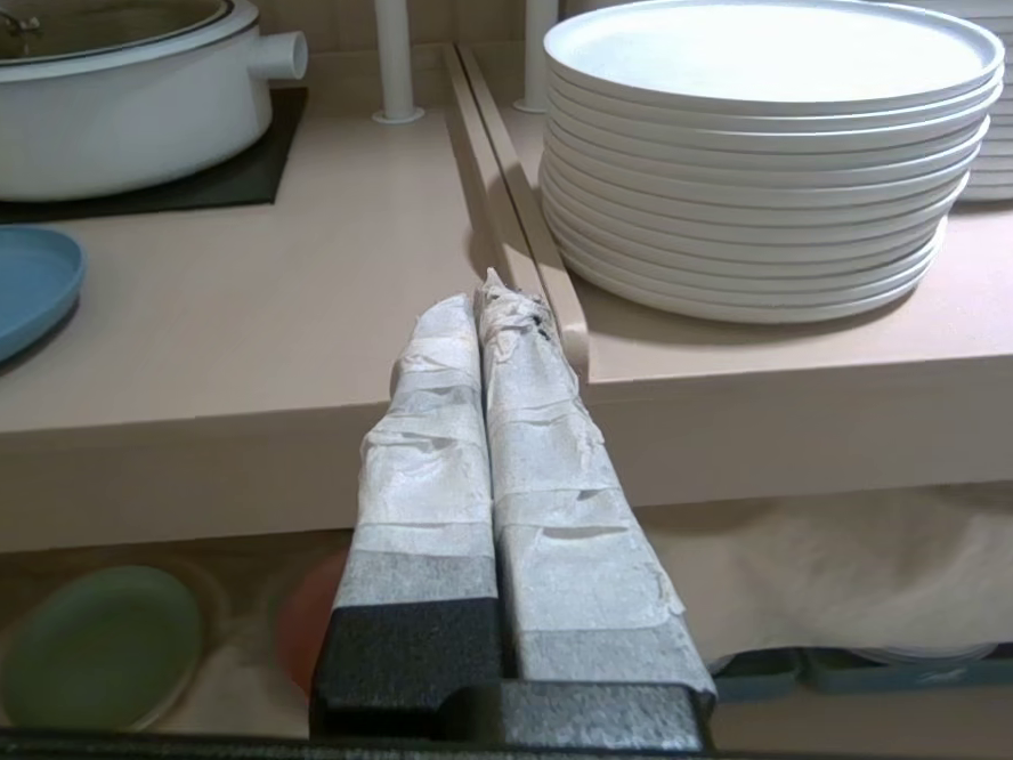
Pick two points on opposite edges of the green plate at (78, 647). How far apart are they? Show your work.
Actual size ≈ 19.6 cm
Opposite edges: (9, 647), (201, 647)
Apparent size = 201 - 9 = 192 px
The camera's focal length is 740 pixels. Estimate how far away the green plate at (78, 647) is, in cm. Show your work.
Distance from the camera = focal length * actual size / apparent size = 740 * 19.6 / 192 = 75.5 cm
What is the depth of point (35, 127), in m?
0.580
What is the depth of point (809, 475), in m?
0.410
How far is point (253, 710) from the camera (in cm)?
67.8
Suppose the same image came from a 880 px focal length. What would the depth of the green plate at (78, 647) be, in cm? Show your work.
Distance from the camera = focal length * actual size / apparent size = 880 * 19.6 / 192 = 89.8 cm
